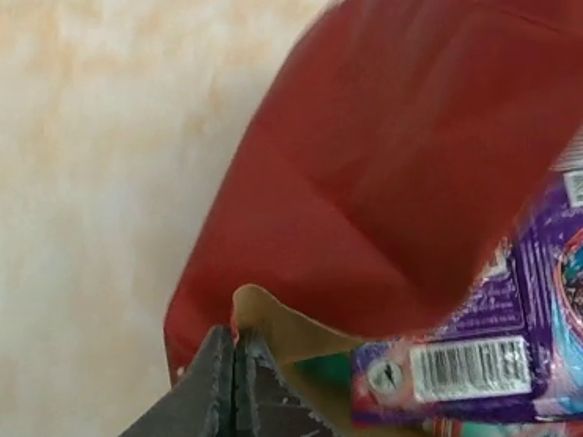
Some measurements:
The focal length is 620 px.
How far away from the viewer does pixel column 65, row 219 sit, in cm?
Its depth is about 30 cm.
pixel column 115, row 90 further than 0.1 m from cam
yes
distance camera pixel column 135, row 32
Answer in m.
About 0.37 m.
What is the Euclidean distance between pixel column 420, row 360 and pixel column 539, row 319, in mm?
Around 40 mm, point to point.
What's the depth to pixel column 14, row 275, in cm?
It's roughly 28 cm from the lens.
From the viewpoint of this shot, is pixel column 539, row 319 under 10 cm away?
no
